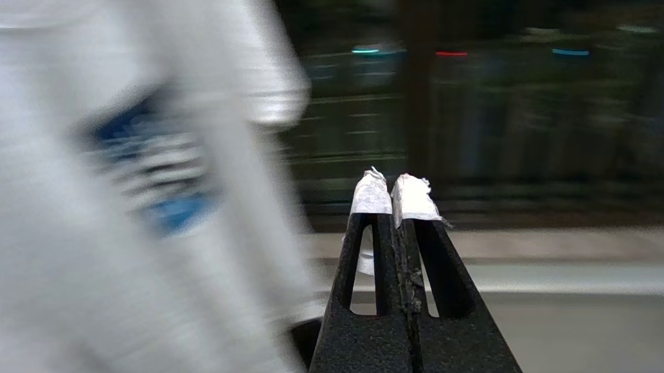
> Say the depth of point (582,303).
Roughly 1207 millimetres
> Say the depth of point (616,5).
Roughly 744 millimetres
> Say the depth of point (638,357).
Roughly 1065 millimetres
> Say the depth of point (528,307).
Roughly 1237 millimetres
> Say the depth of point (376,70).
Roughly 920 millimetres
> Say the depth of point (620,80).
Roughly 851 millimetres
